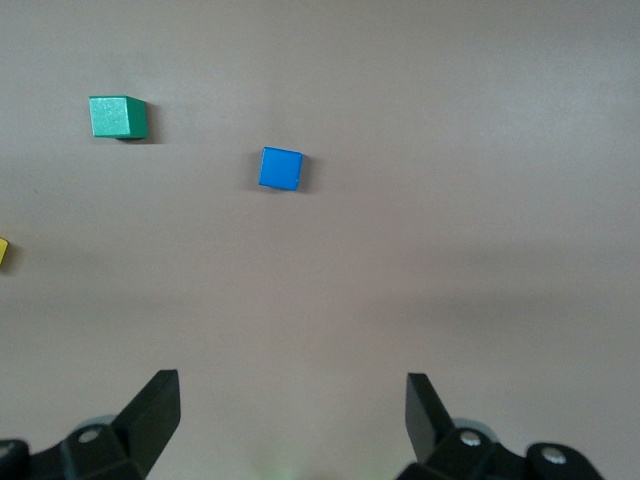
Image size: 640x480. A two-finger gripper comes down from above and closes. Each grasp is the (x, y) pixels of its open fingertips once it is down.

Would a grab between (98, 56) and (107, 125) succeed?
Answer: No

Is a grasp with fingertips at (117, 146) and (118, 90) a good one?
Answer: Yes

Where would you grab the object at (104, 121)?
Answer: [[119, 88], [128, 148]]

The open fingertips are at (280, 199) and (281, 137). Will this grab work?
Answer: Yes

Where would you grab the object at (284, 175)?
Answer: [[257, 164], [308, 173]]

